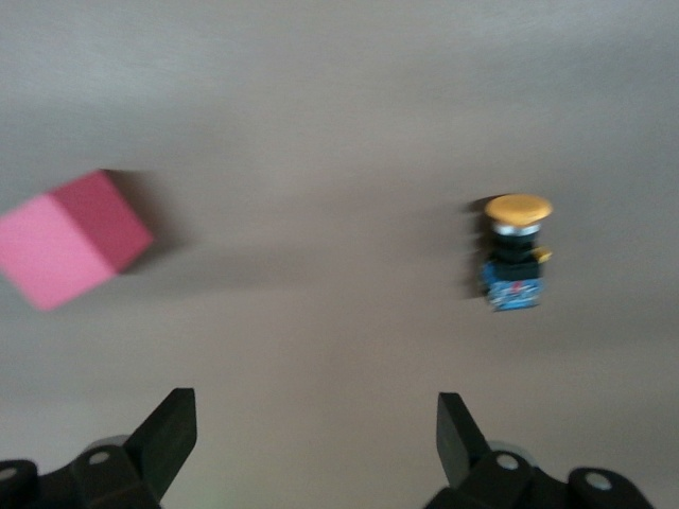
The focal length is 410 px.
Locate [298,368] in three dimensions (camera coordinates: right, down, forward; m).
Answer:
(-0.038, 0.094, 0.354)

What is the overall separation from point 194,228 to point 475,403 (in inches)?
11.33

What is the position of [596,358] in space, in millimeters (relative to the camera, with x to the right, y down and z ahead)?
(222, 88, 357)

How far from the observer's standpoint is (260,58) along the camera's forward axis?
253mm

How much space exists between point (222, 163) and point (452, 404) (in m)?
0.217

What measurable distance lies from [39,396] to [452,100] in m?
0.420

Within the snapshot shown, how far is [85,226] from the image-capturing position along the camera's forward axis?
9.57 inches

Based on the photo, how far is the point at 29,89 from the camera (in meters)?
0.258

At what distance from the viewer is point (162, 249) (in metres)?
0.305

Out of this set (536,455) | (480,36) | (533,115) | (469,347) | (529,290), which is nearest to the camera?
(480,36)

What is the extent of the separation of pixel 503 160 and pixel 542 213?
0.047 metres

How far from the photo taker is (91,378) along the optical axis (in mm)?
355

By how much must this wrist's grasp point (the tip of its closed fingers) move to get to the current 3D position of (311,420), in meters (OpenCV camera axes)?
(-0.019, 0.088, 0.216)

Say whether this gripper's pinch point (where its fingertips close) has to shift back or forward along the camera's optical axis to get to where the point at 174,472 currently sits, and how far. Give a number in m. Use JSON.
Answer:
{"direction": "back", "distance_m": 0.031}

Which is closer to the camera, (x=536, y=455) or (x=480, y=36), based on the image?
(x=480, y=36)

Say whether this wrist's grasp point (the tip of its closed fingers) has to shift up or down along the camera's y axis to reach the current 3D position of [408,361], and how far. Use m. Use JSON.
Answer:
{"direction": "down", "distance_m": 0.026}

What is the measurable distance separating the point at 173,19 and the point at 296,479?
0.409 metres

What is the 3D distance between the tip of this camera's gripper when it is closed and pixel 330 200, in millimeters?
165

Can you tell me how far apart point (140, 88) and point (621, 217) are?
34.7 centimetres

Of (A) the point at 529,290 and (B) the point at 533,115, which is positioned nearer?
(B) the point at 533,115

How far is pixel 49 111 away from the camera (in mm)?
263

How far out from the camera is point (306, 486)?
41.9 centimetres

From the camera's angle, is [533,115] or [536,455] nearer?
[533,115]

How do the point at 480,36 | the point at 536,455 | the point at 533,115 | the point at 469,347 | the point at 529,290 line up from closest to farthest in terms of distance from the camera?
1. the point at 480,36
2. the point at 533,115
3. the point at 529,290
4. the point at 469,347
5. the point at 536,455

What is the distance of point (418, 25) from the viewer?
247 mm

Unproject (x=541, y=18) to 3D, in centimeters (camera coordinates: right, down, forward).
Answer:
(12.0, -14.6, 24.7)

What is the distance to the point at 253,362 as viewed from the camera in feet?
1.150
